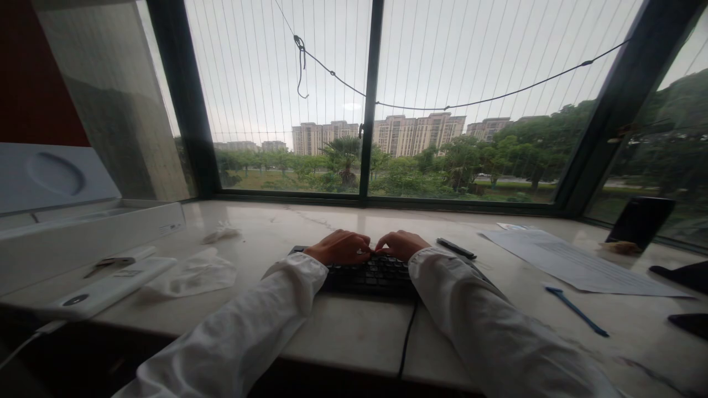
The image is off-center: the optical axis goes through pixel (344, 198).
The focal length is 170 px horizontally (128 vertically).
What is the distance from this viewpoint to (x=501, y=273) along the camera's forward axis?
378 millimetres

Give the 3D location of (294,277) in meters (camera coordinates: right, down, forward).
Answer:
(-0.081, 0.170, 0.278)

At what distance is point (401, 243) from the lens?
339mm

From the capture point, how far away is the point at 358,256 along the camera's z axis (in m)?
0.36

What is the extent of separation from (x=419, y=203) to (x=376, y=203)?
0.730ft

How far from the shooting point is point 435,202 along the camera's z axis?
2.868 feet

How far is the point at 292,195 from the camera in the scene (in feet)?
3.06

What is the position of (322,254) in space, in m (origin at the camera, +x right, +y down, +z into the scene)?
(-0.043, 0.143, 0.329)

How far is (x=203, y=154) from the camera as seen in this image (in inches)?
36.63

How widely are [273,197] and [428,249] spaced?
0.86 m

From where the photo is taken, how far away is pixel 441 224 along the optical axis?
675mm

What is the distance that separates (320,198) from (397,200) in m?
0.41

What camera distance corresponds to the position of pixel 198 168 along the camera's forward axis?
38.03 inches

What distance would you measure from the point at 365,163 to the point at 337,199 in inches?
11.58

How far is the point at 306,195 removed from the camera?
933mm

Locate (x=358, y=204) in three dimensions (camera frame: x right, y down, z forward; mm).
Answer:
(77, 45, 931)
